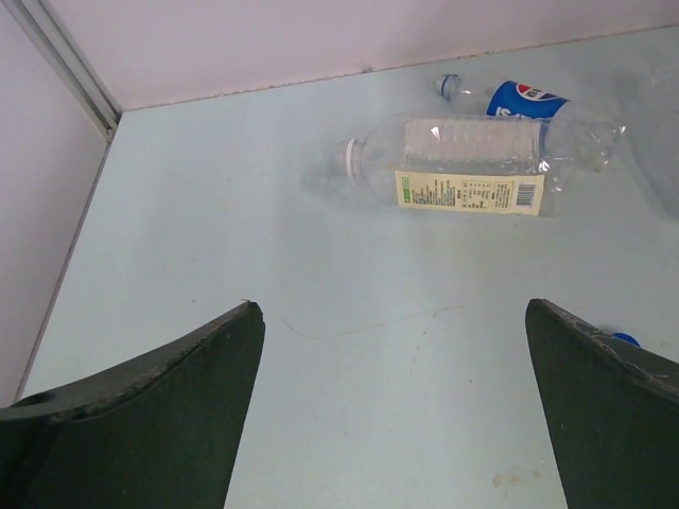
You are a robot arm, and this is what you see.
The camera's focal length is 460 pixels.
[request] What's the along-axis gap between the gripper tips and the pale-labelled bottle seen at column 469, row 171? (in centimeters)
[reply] 24.6 cm.
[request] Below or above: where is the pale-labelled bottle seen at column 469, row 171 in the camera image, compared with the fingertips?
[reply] Above.
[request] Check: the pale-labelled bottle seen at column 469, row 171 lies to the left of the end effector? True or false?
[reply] False.
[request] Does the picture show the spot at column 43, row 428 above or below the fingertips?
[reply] Below.
